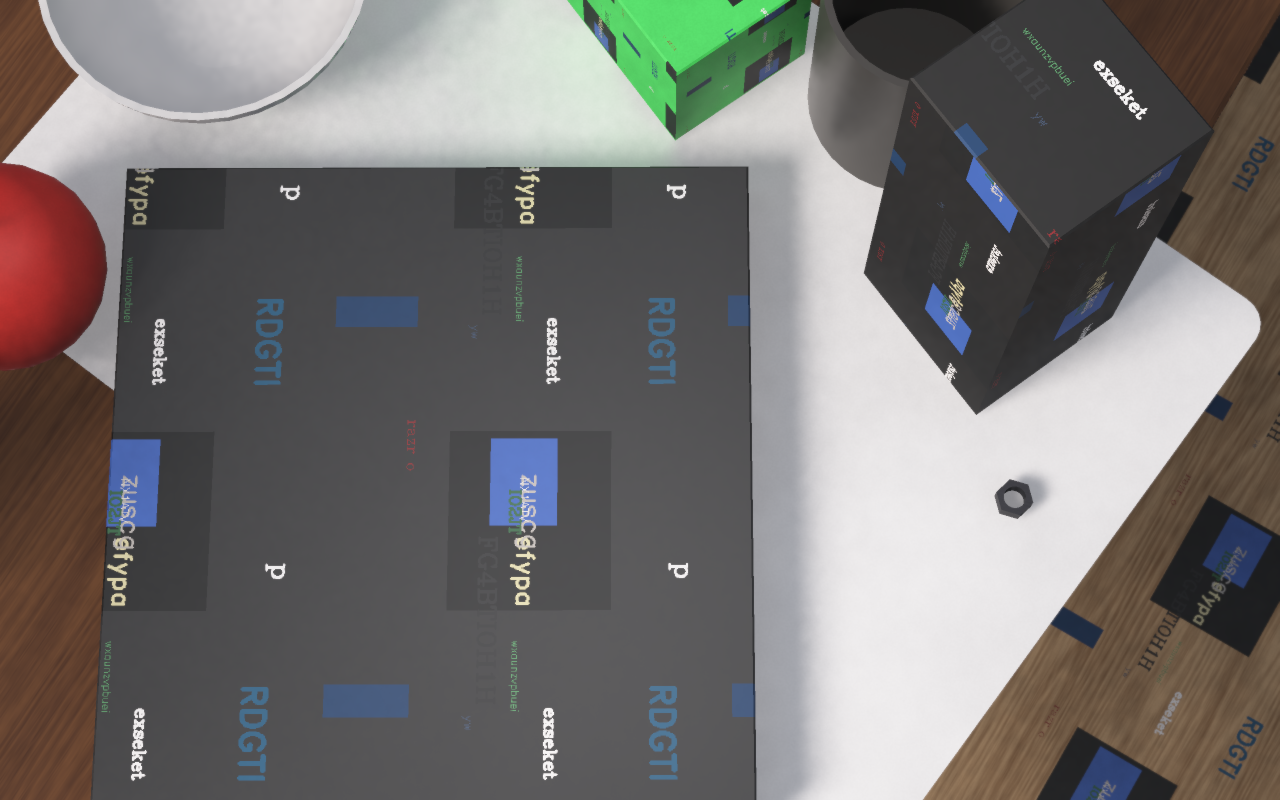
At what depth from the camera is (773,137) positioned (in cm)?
105.2

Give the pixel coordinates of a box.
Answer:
(1028, 190)

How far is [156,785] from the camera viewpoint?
957 mm

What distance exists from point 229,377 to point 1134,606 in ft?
3.563

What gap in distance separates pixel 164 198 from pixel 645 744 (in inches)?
11.32

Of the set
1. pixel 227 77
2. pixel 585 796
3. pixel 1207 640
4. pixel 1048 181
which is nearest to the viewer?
pixel 1048 181

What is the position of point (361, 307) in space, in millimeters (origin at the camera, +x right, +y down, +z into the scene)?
(-108, -36, 1008)

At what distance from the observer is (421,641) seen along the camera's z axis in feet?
3.187

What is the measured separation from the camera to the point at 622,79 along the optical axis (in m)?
1.059

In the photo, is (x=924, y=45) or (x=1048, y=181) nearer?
(x=1048, y=181)

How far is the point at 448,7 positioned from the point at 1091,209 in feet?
1.121

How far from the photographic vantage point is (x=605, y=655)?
96.9cm

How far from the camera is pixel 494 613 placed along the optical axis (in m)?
0.974

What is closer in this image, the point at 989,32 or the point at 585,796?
the point at 989,32

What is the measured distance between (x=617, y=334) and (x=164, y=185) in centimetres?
19.0

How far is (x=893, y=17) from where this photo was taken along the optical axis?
106.2 cm

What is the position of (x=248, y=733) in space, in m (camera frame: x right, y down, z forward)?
(-0.146, 0.124, 0.962)

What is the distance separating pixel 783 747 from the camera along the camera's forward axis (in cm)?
98.3
